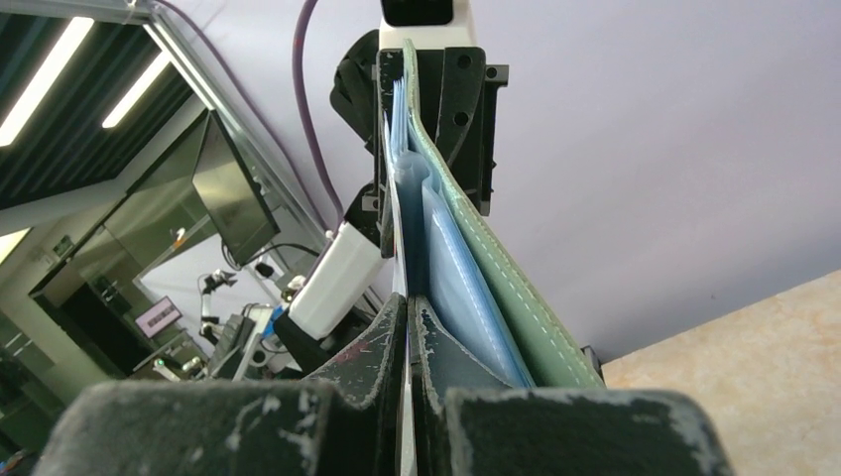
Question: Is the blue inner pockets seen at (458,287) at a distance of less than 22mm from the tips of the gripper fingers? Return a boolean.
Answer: false

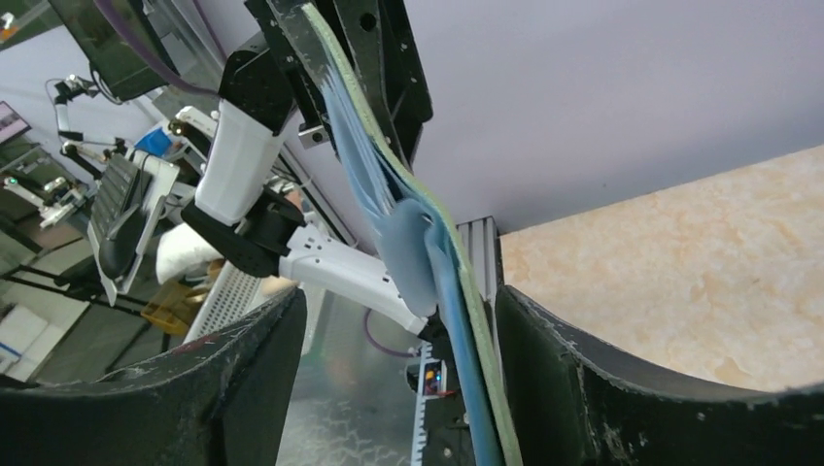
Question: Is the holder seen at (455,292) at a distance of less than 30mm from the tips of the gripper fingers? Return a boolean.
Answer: false

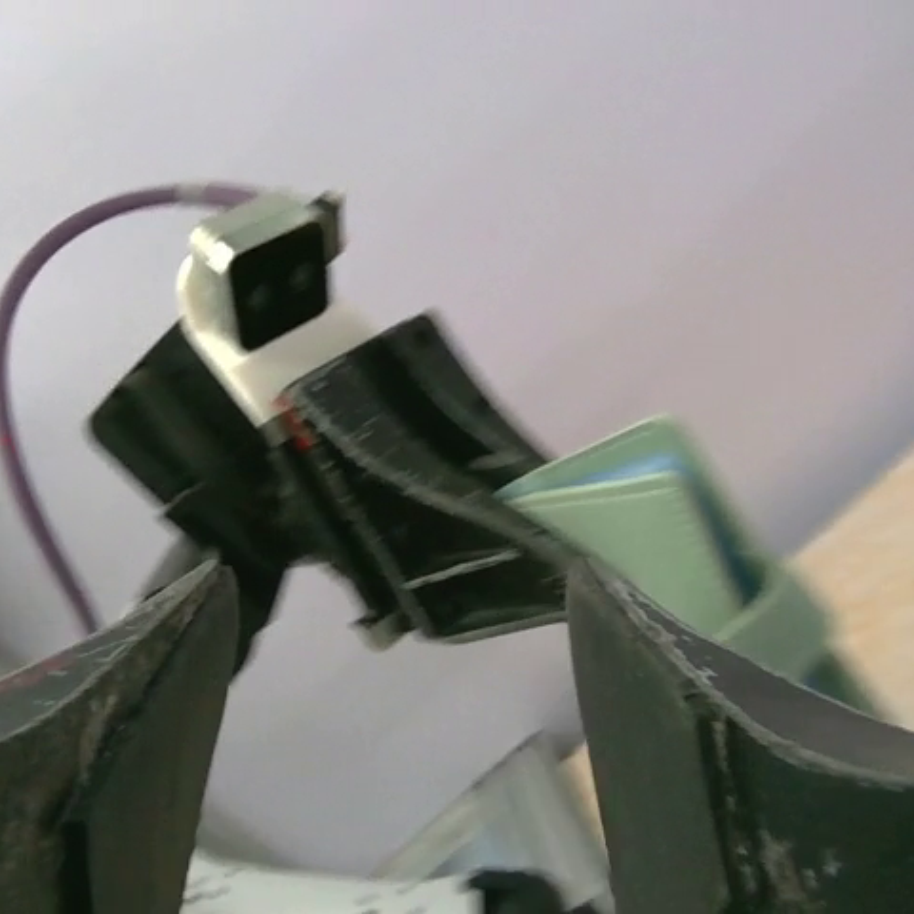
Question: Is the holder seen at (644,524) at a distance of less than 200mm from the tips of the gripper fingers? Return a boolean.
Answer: true

